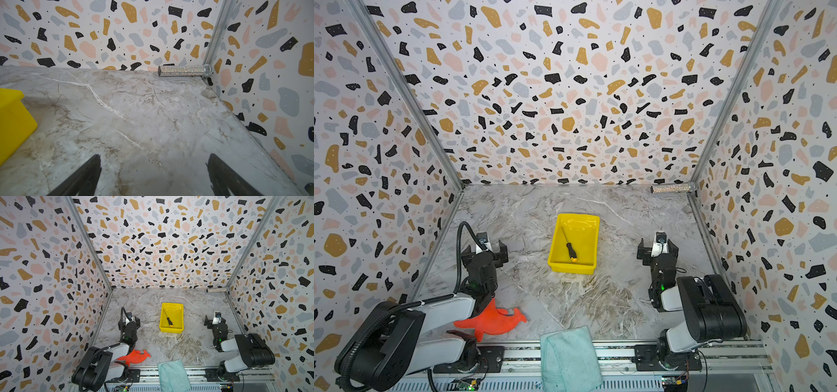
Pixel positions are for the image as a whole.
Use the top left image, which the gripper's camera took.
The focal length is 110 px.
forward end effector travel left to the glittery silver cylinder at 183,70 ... 35.4 centimetres
